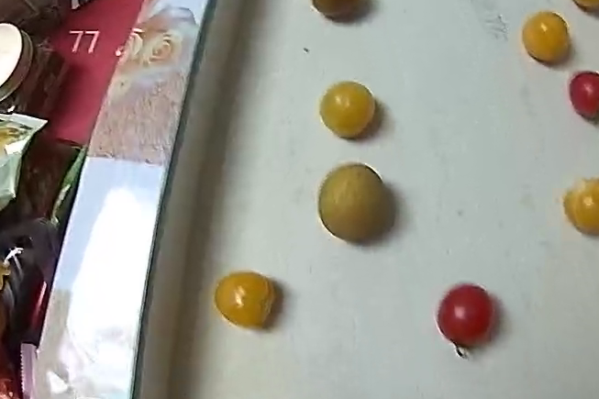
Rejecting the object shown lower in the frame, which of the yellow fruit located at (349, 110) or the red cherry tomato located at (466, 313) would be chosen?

the yellow fruit

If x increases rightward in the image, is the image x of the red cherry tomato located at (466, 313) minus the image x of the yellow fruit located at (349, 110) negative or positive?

positive

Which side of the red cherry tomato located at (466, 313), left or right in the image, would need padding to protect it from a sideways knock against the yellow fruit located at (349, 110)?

left

